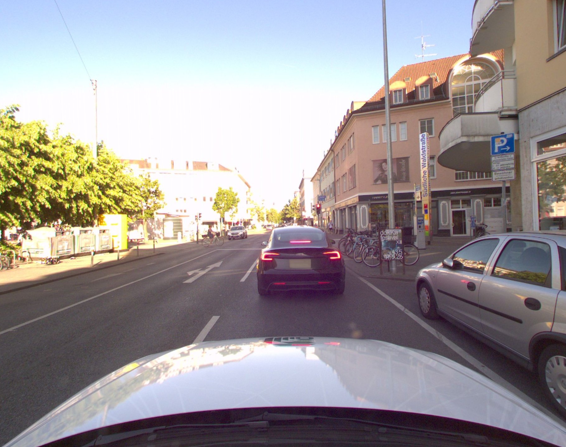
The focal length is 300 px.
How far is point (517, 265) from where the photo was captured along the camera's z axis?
2.97 m

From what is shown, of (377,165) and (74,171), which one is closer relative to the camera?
(74,171)

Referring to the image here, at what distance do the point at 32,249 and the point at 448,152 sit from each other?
18131 mm

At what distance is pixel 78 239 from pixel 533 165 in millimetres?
19307

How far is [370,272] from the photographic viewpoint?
28.6 feet

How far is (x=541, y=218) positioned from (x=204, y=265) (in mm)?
10527

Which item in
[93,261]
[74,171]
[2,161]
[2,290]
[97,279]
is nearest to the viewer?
[2,290]

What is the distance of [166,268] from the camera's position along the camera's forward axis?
11372 millimetres

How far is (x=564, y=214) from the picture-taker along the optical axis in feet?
24.1

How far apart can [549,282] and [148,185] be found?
118 ft

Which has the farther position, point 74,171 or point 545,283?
point 74,171

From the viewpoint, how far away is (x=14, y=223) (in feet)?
42.6

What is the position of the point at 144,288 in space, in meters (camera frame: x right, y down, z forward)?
(-3.47, 1.62, 7.66)

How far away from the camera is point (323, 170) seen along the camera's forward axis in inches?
2012

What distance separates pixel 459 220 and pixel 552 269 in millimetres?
29699

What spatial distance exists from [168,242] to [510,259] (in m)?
31.7

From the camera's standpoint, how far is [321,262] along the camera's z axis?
5777 mm

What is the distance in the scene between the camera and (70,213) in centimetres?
1834

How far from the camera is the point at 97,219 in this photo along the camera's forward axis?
19621mm

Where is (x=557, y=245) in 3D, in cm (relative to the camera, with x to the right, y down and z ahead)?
(231, 18, 255)

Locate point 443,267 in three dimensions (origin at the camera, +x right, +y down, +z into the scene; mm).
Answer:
(2253, 602, 4251)

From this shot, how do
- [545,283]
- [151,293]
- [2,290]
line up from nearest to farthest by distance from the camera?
[545,283] → [151,293] → [2,290]

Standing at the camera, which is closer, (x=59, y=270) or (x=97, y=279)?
(x=97, y=279)
